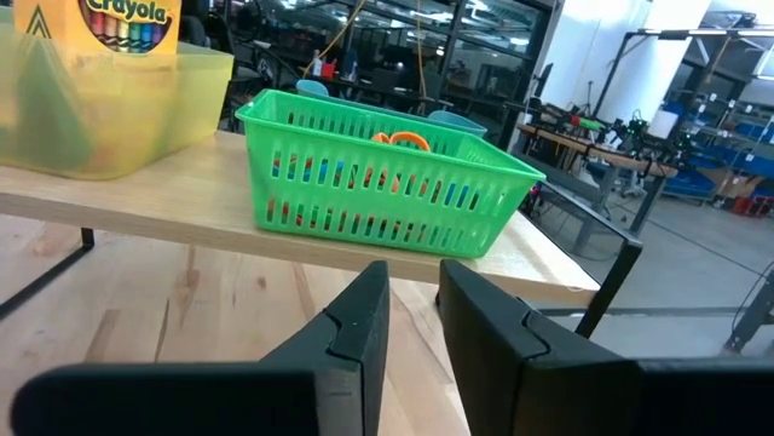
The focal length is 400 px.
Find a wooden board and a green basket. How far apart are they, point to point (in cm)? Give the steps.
Wooden board: pixel (182, 201), depth ≈ 21.5 cm
Green basket: pixel (347, 188), depth ≈ 19.2 cm
Gap across the image ≈ 9.3 cm
Depth gap = 21.5 - 19.2 = 2.3 cm
Total distance = √(gap across the image² + depth gap²) = √(9.3² + 2.3²) = 9.6 cm
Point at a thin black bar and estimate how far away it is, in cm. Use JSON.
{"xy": [36, 286], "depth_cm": 33.0}
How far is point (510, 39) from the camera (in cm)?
457.2
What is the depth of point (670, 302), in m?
2.706
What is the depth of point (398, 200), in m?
0.198
